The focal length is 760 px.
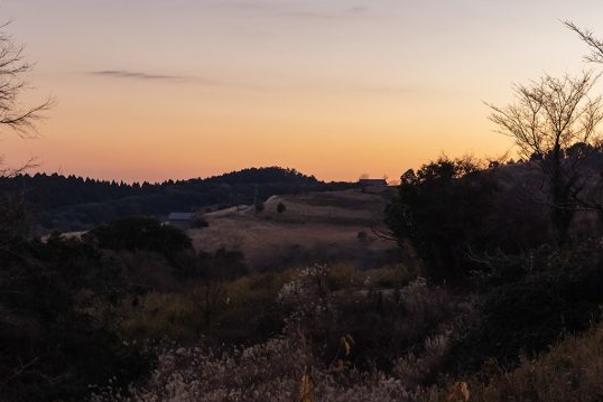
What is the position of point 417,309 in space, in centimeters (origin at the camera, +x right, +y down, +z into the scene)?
(267, 250, 1741)

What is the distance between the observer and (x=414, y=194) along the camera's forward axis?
22.7 metres

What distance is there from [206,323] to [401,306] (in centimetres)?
648

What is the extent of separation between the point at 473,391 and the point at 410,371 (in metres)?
4.88

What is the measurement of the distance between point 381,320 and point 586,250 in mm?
5139

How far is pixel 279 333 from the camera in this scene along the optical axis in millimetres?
19526

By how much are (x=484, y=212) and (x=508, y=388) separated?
47.7ft

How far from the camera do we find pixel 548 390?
7.09 m

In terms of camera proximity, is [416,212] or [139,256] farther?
[139,256]

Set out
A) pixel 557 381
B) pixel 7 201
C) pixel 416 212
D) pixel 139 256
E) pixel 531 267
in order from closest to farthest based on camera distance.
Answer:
pixel 557 381
pixel 531 267
pixel 7 201
pixel 416 212
pixel 139 256

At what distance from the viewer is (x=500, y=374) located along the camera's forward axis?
9.04 meters

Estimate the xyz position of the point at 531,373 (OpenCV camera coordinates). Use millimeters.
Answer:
(2388, 1790, 7798)

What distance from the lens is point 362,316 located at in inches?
691

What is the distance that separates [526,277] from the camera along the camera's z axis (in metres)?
12.6

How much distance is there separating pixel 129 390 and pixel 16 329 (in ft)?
11.5

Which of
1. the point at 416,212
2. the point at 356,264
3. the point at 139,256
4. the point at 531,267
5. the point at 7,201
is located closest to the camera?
the point at 531,267

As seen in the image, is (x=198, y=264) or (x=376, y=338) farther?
(x=198, y=264)

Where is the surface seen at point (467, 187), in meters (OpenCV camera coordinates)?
(4.91, -0.40, 22.30)

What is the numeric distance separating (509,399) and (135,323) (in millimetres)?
16069

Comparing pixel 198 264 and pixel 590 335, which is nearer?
pixel 590 335

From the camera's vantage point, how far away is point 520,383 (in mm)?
7529

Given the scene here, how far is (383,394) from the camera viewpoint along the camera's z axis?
1072 cm

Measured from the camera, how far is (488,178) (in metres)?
22.8
